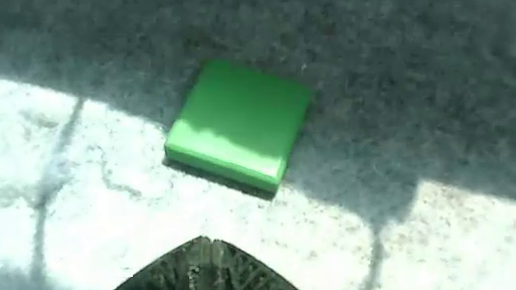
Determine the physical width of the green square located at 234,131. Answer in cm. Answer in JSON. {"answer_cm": 3.5}
